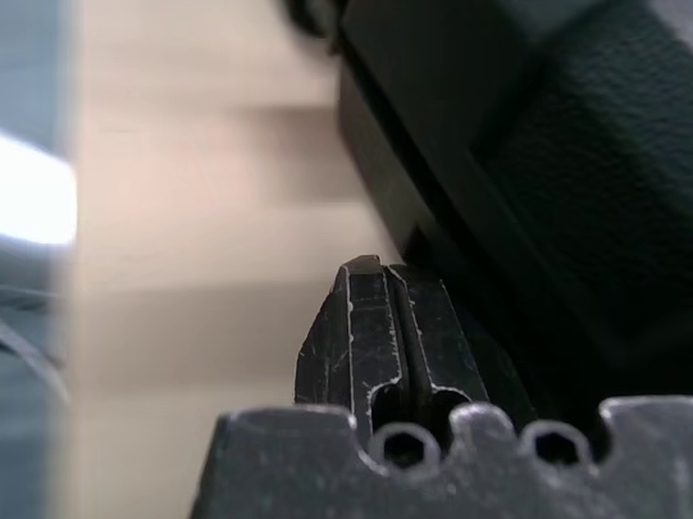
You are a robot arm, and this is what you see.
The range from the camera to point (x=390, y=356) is 2.5 inches.
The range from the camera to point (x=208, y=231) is 4.4 inches.
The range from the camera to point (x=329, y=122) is 5.2 inches.
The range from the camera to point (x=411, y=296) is 3.0 inches.
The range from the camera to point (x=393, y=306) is 3.0 inches.
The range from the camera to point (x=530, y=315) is 2.8 inches.
